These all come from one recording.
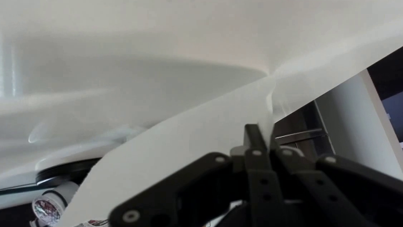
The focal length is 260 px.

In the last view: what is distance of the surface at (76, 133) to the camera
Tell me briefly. 10.0 inches, roughly.
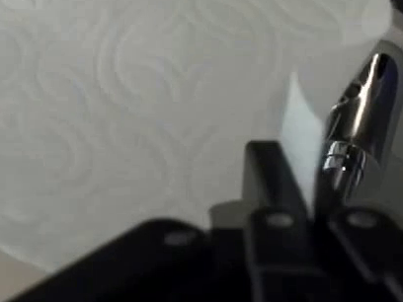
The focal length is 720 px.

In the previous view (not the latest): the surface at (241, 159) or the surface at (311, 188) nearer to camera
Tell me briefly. The surface at (311, 188) is nearer.
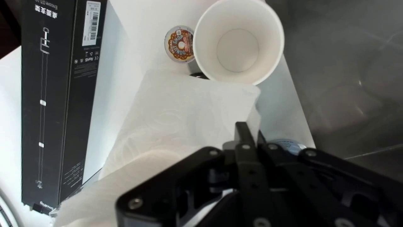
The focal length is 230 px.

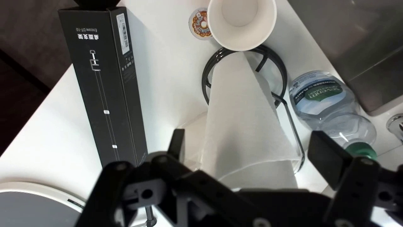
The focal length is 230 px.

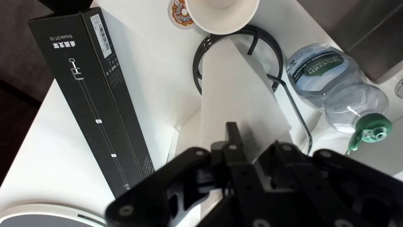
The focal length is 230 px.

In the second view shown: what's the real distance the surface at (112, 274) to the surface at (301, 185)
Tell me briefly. Close to 2.0 inches.
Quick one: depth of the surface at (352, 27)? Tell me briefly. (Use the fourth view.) Roughly 22.4 inches.
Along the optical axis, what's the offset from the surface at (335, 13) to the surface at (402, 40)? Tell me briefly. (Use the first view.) 2.6 inches behind.
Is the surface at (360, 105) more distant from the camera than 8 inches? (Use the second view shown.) Yep
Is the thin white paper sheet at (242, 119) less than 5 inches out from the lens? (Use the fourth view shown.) Nope
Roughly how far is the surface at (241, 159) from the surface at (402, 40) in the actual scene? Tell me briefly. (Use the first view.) Roughly 7.7 inches in a straight line.
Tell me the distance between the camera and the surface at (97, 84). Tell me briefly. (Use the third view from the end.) Close to 16.6 inches.
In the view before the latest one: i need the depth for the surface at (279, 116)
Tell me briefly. Depth: 19.4 inches.
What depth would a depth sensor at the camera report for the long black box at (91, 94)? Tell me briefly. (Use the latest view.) The depth is 15.9 inches.
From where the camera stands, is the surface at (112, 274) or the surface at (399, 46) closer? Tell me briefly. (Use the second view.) the surface at (112, 274)
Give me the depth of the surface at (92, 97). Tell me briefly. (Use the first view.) Depth: 7.3 inches.
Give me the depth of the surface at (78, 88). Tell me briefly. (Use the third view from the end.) That's 14.9 inches.
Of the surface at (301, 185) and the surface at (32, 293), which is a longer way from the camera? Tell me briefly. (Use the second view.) The surface at (301, 185) is further.
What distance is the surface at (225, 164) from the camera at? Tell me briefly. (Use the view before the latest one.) Its depth is about 7.3 inches.
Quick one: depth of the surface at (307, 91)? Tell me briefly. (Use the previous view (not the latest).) 15.2 inches or so.
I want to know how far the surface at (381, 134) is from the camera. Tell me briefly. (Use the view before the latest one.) Maybe 19.9 inches.
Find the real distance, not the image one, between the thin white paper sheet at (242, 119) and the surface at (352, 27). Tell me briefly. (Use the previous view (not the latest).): They're about 20.7 inches apart.
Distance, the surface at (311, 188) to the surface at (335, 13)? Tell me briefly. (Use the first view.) About 4.4 inches.
